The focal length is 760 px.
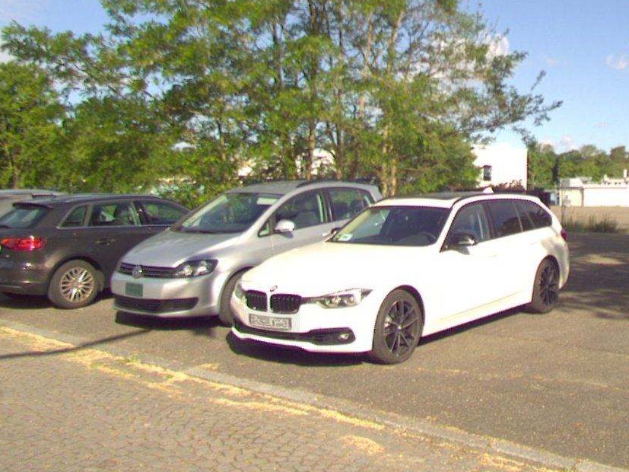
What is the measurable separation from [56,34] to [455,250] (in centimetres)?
1247

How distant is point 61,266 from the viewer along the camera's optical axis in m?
10.5

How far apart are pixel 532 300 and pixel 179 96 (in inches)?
455

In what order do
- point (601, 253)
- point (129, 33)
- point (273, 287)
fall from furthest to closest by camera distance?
point (129, 33) > point (601, 253) > point (273, 287)

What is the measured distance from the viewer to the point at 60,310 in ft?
34.5

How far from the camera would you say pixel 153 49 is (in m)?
17.4

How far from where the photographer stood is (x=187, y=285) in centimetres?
845

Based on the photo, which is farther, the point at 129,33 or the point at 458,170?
the point at 458,170

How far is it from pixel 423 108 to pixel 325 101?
2982 millimetres

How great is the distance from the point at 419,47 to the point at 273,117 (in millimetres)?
4780

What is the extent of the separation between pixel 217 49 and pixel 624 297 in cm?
1114

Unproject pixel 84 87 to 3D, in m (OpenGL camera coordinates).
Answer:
(-4.80, 3.11, -17.07)

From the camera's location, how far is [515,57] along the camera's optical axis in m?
20.1

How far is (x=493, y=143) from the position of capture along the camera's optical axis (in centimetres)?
1835

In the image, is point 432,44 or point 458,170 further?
point 458,170

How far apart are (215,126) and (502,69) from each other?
25.9ft

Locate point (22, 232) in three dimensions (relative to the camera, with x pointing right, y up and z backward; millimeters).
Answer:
(-3586, 69, -10328)

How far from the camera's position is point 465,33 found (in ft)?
67.6

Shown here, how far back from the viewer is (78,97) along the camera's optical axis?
1708cm

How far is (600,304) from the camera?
912cm

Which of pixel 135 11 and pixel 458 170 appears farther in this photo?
pixel 458 170

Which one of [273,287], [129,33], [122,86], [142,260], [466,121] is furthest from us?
[466,121]

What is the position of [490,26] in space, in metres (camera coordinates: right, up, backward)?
(5.42, 6.25, -22.46)
